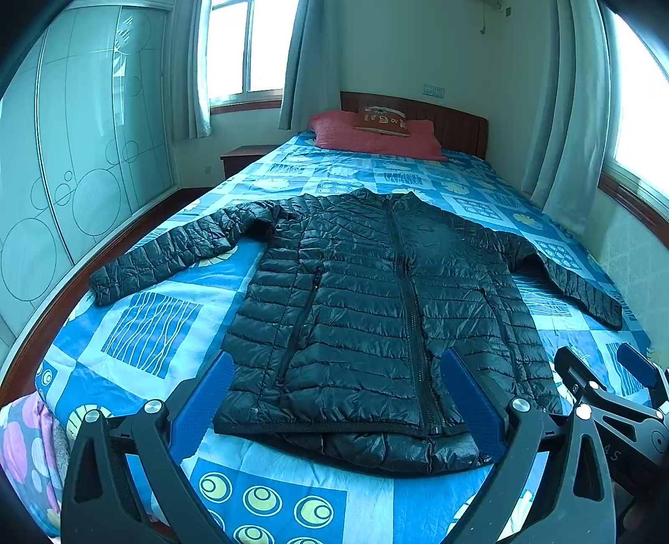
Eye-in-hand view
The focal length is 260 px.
**Question:** Given the spot at pixel (x=236, y=149) and the spot at pixel (x=333, y=333), return the one farther from the camera.
**Answer:** spot at pixel (x=236, y=149)

**Question:** How far away does the spot at pixel (x=405, y=381) sit from the point where this was shot (inches)?
**Answer:** 9.9

**Question:** Using depth, how far is the spot at pixel (x=333, y=333) from the spot at pixel (x=405, y=381) (inches)?
**Answer:** 4.0

**Question:** Give me the depth of the spot at pixel (x=460, y=98). Measure in inches.
**Answer:** 54.9

**Question:** Does the spot at pixel (x=222, y=232) sit beyond the 14 inches mark from the camera? (Y/N)
**Answer:** Y.

**Question:** Which is more close to camera, the spot at pixel (x=228, y=260) or the spot at pixel (x=368, y=336)?
**Answer:** spot at pixel (x=368, y=336)

